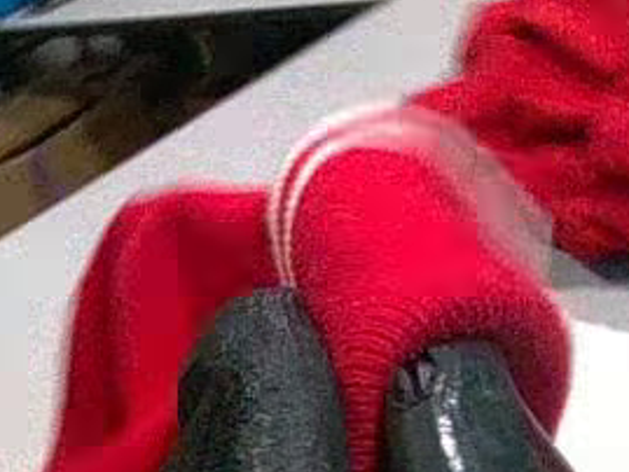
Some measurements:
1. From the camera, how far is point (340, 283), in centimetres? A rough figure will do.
~8 centimetres
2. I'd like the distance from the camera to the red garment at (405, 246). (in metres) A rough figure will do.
~0.08 metres
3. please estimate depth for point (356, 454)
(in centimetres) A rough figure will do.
~7 centimetres
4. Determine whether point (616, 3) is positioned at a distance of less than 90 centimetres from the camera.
yes
